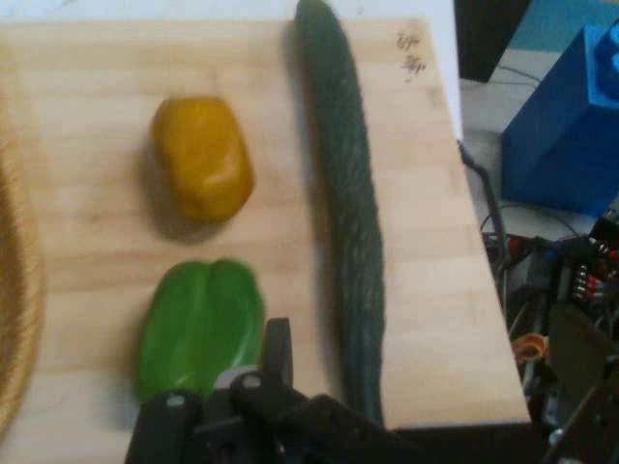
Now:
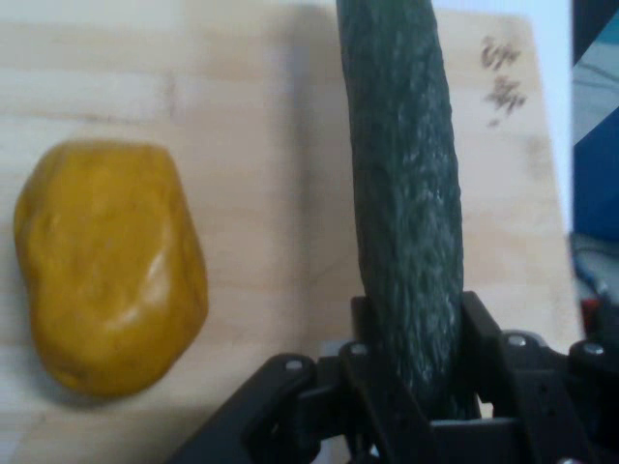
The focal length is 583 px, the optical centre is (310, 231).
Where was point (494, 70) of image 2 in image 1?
[406, 50]
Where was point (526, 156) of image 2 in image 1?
[429, 97]
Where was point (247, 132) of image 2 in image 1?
[261, 95]
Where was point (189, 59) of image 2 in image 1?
[221, 57]
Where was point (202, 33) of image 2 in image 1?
[227, 42]
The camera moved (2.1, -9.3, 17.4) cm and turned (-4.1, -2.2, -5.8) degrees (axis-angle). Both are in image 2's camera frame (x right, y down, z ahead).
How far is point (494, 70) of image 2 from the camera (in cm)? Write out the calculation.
Match in image 1: (406, 50)
Lens distortion: small
Without the rotation = (406, 50) rotated by (4.1, 2.2, 5.8) degrees = (452, 14)
Shift in y = 14 − 70 = -56 px
Pixels from centre = 14 − 231 = -217 px
Depth = (focal length × move down − pixels from centre × move ahead) / shift = (583 × (-9.3) − (-217) × 17.4) / (-56) = (-5421.9 − (-3775.8)) / (-56) = -1646.1 / (-56) = 29.4 cm
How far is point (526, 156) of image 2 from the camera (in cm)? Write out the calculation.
Match in image 1: (429, 97)
Lens distortion: small
Without the rotation = (429, 97) rotated by (4.1, 2.2, 5.8) degrees = (470, 65)
Shift in y = 65 − 156 = -91 px
Pixels from centre = 65 − 231 = -166 px
Depth = (focal length × move down − pixels from centre × move ahead) / shift = (583 × (-9.3) − (-166) × 17.4) / (-91) = (-5421.9 − (-2888.4)) / (-91) = -2533.5 / (-91) = 27.8 cm
